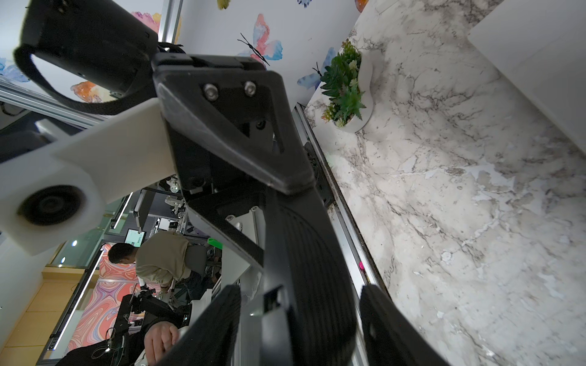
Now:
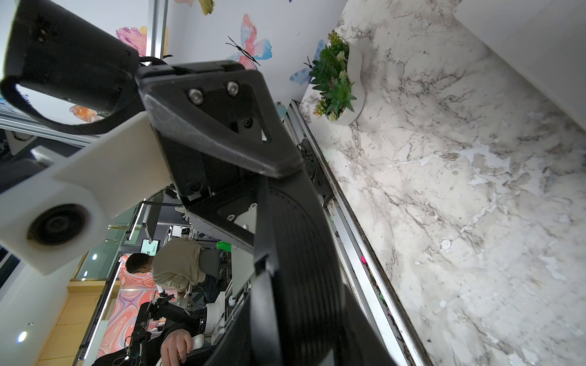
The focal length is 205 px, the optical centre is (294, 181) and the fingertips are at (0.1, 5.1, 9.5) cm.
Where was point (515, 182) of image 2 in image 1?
[518, 201]
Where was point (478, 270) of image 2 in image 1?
[477, 284]
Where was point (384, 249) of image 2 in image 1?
[383, 257]
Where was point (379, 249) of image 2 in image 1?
[378, 256]
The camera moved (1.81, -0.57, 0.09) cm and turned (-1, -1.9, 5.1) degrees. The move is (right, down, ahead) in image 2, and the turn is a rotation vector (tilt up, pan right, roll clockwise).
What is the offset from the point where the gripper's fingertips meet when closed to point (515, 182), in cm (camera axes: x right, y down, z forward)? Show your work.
In image 1: (518, 201)
Lens distortion: small
Corrected for the turn = (518, 201) rotated by (1, 1.9, -5.1) degrees = (534, 177)
Shift in x = 534 - 515 = 19 px
Pixels from centre = 534 - 294 = 240 px
Depth = (focal length · move right - pixels from centre · move ahead) / shift = (205 · 1.81 - 240 · 0.09) / 19 = (371.05 - 21.6) / 19 = 349.45 / 19 = 18.4 cm
Right of the camera = (x - centre x) · depth / focal length = (515 - 294) · 18.4 / 205 = 19.8 cm
Down from the camera = (y - centre y) · depth / focal length = (182 - 181) · 18.4 / 205 = 0.1 cm
Offset = (right, down, depth) - fingertips = (19.8, 0.1, 18.4) - (0.1, 5.1, 9.5) = (19.7, -5.0, 8.9) cm
Between the fingers? no
